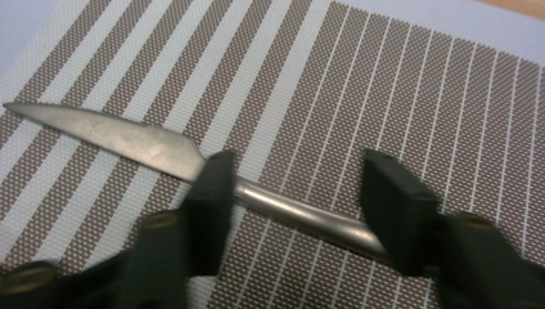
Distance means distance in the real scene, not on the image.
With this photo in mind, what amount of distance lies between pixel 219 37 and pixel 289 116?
0.209 feet

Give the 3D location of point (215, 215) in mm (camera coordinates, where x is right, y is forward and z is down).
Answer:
(-14, 69, 15)

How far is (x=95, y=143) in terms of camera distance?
0.14 m

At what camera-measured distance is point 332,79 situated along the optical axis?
155mm

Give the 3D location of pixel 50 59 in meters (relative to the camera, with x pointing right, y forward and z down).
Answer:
(-0.122, 0.152, -0.052)

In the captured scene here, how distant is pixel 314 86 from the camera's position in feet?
0.50

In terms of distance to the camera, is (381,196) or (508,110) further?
(508,110)

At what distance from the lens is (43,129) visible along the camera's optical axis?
14.0cm

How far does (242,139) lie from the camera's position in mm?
142

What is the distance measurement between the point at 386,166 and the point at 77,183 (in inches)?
5.37

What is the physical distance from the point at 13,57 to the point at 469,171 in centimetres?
25.0

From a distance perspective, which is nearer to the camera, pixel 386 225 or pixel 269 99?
pixel 386 225

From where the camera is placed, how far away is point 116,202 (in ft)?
0.43

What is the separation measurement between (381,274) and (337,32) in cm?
13.3

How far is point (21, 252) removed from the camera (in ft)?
0.40

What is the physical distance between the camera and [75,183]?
0.13 m

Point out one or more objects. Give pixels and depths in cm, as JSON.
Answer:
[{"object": "steel table knife", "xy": [129, 138], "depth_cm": 13.8}, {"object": "brown-and-white striped placemat", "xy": [399, 71], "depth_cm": 15.8}]

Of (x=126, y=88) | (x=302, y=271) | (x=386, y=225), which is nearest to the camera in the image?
(x=386, y=225)
